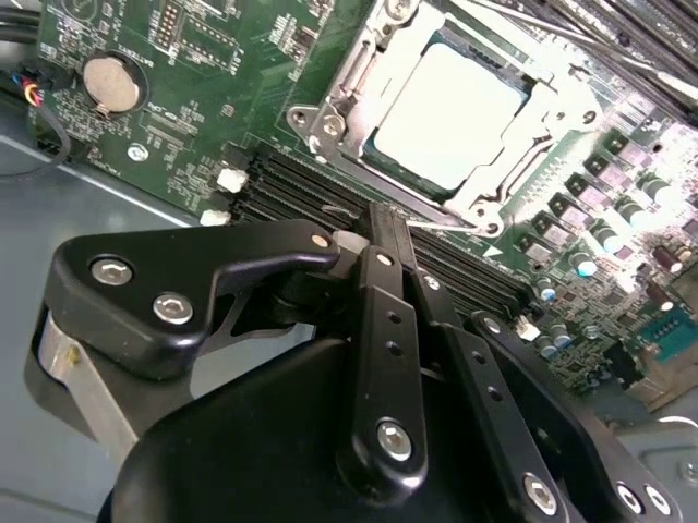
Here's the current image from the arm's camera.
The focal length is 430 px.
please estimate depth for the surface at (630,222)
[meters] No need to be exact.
0.17 m
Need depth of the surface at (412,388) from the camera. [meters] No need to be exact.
0.07 m
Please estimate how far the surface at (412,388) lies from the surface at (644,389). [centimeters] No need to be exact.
19 cm
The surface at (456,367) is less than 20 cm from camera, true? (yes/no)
Yes
